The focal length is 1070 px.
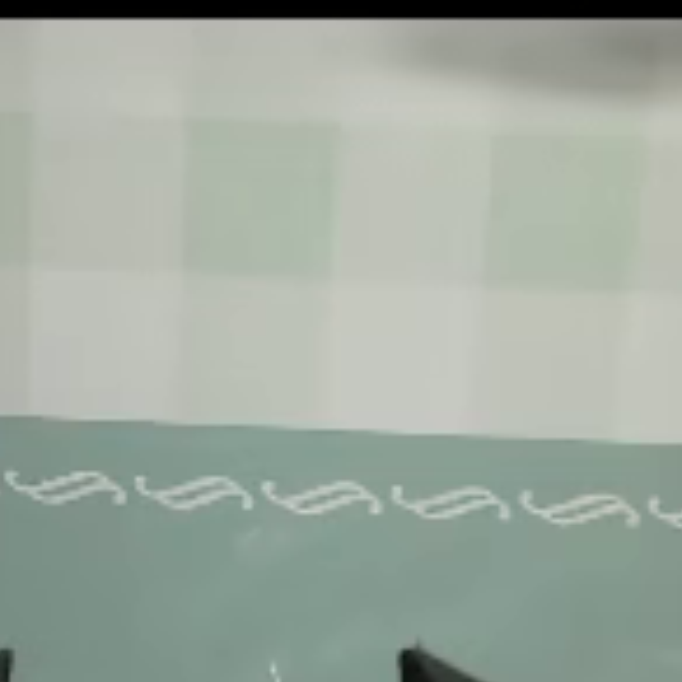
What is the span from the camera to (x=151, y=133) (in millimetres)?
286

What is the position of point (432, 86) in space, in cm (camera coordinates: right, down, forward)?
(2.3, -6.6, 29.5)

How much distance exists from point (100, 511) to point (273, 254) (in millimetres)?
86

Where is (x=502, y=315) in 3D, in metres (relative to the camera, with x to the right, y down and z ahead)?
(0.043, -0.007, 0.303)

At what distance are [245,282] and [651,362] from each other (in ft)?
0.373

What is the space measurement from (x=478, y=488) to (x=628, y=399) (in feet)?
0.155

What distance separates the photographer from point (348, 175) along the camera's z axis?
294 mm

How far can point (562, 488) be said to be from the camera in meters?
0.309

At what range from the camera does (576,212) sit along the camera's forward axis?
11.92 inches

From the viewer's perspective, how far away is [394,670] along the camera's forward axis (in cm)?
30.7

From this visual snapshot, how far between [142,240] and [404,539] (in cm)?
11.1

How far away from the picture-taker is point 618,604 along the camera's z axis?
313 millimetres

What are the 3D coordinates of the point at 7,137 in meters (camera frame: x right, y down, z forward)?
(-0.088, -0.054, 0.281)

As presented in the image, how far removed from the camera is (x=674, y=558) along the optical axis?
315 millimetres

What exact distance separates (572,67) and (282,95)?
7.5 centimetres

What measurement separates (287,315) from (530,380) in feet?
0.228

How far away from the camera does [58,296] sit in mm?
287

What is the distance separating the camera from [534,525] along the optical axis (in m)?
0.309
